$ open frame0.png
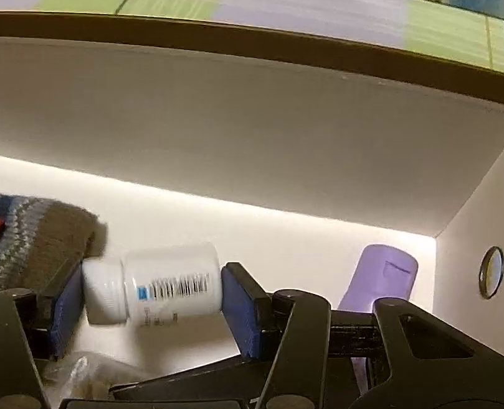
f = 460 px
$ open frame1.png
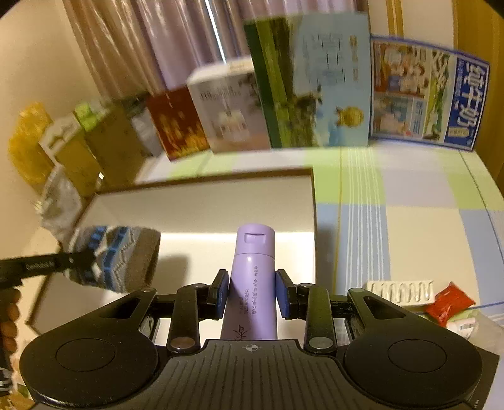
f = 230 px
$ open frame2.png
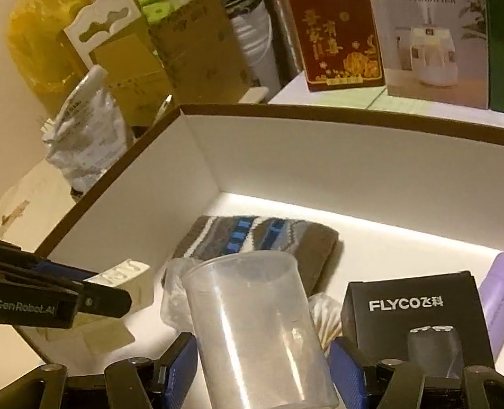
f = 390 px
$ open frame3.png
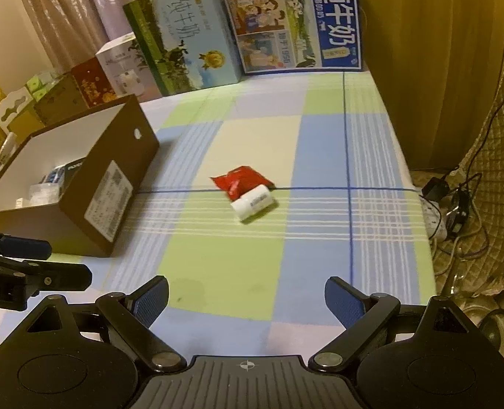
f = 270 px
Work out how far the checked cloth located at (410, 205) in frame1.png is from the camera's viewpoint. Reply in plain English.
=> It's 0.307 m away.
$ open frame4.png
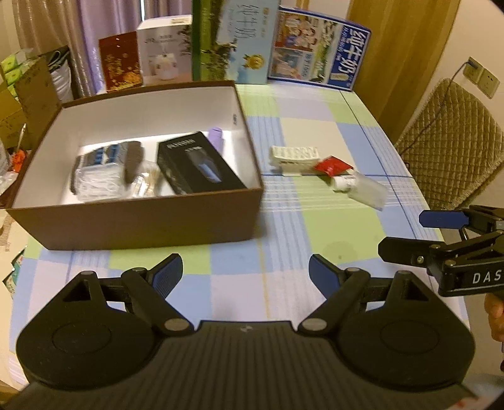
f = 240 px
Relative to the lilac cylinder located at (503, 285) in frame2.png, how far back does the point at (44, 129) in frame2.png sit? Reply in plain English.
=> 0.713 m more distance.
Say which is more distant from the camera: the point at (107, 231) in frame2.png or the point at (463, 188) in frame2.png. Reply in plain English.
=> The point at (107, 231) in frame2.png, it's more distant.
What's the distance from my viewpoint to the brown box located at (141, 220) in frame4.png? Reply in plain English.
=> I'd say 0.244 m.
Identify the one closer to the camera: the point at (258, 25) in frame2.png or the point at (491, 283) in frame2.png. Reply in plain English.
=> The point at (491, 283) in frame2.png is nearer.
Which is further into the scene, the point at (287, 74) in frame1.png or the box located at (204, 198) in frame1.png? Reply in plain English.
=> the point at (287, 74) in frame1.png
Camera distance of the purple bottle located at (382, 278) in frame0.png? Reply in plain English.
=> The depth is 0.196 m.
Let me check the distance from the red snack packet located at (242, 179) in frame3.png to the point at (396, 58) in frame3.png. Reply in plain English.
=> About 0.563 m.
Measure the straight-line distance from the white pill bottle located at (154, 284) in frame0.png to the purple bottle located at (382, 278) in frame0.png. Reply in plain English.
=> 0.106 m or so.
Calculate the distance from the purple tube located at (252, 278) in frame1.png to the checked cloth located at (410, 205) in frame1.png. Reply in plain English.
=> 0.314 m
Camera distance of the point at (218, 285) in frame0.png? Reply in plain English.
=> Somewhere near 0.137 m.
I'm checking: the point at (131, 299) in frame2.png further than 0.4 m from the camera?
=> No
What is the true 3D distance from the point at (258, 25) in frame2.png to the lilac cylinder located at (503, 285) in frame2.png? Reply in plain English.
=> 1.247 m or so.
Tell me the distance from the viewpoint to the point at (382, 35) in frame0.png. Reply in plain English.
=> 0.314 m, roughly.
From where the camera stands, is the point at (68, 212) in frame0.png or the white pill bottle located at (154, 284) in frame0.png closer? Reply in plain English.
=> That's the white pill bottle located at (154, 284) in frame0.png.
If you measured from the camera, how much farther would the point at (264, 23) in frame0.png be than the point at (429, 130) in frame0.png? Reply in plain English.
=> About 0.150 m.
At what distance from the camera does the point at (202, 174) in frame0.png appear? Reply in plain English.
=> Approximately 0.221 m.
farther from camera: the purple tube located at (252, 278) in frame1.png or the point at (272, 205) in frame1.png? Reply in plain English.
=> Looks like the point at (272, 205) in frame1.png.
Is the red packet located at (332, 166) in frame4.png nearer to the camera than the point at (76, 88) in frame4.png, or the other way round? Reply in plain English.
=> The red packet located at (332, 166) in frame4.png, I think.
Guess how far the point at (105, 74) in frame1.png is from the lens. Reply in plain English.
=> Close to 1.152 m.
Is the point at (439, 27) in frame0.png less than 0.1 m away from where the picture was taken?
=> No
